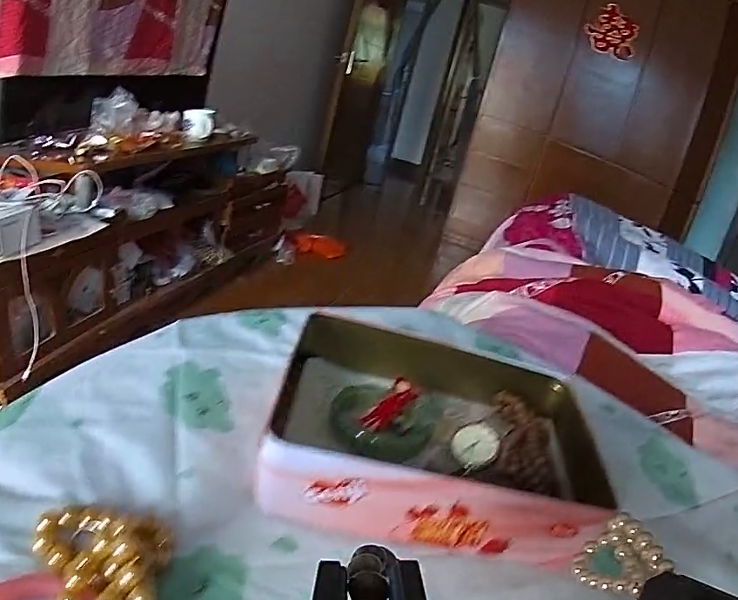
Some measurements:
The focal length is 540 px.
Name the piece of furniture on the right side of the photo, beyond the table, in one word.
Bed
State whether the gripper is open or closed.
The gripper is open.
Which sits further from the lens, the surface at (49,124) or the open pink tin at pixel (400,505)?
surface at (49,124)
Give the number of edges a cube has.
12 edges
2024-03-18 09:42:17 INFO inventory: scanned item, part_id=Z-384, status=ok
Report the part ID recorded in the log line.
Z-384
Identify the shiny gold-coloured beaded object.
It looks like a string of gold-coloured beads, such as a necklace or bracelet.
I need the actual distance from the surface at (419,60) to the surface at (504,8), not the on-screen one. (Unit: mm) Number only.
906
